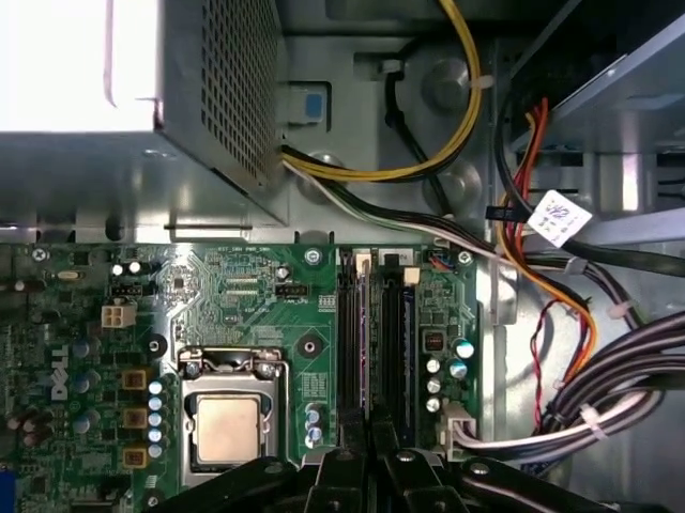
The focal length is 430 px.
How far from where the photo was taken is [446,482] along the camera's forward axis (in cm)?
10.5

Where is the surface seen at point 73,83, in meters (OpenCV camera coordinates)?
(-0.040, -0.027, 0.063)

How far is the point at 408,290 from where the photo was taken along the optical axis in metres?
0.19

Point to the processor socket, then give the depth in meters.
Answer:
(229, 429), 0.196 meters

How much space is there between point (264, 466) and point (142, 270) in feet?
0.42

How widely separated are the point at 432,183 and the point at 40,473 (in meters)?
0.24

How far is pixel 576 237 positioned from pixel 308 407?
13.6cm

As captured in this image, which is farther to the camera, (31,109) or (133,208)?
(133,208)

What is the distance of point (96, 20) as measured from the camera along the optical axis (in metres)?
0.06

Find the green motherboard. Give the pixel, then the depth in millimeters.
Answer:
(246, 298), 203 millimeters

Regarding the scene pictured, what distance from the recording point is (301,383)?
0.20m

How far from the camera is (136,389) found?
20.1cm

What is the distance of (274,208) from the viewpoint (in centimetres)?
17.3

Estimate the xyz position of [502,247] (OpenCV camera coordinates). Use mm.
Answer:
(71, -6, 185)

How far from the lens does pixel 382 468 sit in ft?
0.37

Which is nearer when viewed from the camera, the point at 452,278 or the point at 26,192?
the point at 26,192

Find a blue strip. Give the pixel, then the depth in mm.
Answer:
(409, 343), 191 mm

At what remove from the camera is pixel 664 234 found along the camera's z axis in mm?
101

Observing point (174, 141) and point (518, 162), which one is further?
point (518, 162)

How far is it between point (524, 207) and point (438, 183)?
0.08 meters
